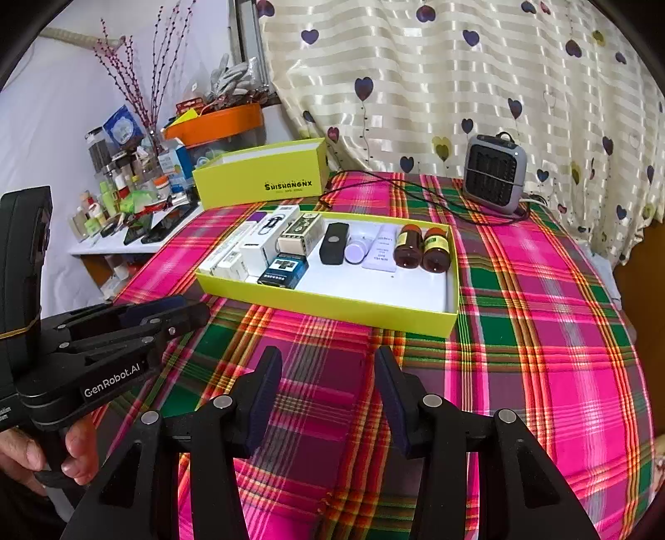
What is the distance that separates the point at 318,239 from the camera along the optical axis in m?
0.34

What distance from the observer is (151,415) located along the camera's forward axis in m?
0.06

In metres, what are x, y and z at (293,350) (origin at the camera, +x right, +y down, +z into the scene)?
(-0.033, 0.058, 0.223)

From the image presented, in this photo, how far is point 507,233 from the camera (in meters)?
0.33

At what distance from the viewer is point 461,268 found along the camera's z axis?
0.924 ft

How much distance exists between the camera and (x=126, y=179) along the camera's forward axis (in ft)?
2.11

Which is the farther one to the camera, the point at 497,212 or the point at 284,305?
the point at 497,212

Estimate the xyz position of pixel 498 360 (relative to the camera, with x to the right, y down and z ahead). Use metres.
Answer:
(0.149, 0.067, 0.186)

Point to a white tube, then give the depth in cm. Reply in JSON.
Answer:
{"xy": [380, 249], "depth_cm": 29.3}

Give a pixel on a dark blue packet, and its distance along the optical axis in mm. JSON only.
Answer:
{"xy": [282, 270], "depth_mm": 275}

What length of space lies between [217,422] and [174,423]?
0.061ft

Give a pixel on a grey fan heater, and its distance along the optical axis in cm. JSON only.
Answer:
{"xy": [494, 175], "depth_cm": 35.3}

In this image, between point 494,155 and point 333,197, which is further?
point 333,197

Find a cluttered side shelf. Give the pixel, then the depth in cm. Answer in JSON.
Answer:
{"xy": [124, 224], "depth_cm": 56.5}

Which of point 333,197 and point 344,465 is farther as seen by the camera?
point 333,197

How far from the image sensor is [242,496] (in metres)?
0.13

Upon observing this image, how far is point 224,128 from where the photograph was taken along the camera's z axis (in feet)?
1.75

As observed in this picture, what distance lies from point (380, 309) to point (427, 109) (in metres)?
0.64

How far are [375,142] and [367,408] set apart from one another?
0.60 meters

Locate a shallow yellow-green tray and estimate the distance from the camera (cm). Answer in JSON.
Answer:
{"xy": [328, 300], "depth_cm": 22.7}

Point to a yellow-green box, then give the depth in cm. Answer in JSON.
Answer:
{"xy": [261, 175], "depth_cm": 45.2}

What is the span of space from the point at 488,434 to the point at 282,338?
19.7 cm

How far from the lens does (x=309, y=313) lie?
0.813ft
